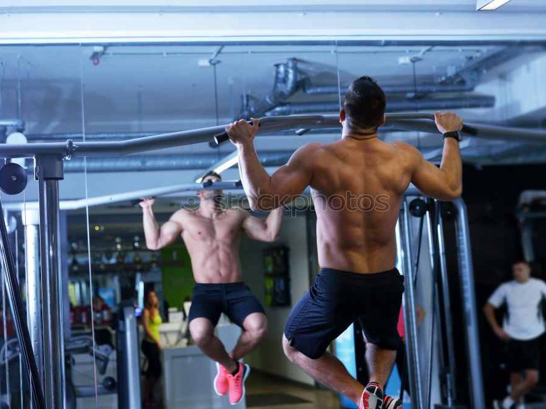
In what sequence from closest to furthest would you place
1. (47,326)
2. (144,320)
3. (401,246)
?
(47,326) < (144,320) < (401,246)

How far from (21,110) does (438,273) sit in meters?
2.91

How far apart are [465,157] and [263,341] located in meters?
2.07

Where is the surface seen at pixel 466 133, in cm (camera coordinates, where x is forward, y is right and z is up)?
(305, 92, 34)

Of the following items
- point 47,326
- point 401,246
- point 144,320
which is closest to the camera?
point 47,326

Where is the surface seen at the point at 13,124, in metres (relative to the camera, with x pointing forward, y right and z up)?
(3.80, -1.52, 0.47)

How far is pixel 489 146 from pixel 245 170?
2.91 meters

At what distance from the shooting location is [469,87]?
4.47 metres

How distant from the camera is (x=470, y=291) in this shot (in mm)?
4444

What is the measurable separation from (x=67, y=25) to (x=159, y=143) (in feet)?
5.48

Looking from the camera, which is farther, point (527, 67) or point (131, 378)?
point (527, 67)

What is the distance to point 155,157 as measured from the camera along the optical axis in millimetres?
3730

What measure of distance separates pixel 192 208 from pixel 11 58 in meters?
1.44

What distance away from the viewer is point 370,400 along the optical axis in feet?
7.77

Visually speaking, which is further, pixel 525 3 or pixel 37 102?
pixel 525 3

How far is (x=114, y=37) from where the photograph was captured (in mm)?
3988

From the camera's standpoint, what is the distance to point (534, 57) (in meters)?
4.79

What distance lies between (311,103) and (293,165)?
1882 mm

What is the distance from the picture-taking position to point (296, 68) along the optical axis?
417 cm

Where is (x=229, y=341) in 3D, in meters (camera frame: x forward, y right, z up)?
(3.72, -0.25, -0.79)

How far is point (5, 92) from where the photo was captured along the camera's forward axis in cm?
388

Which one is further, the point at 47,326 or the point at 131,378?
the point at 131,378

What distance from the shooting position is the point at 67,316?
3.62m
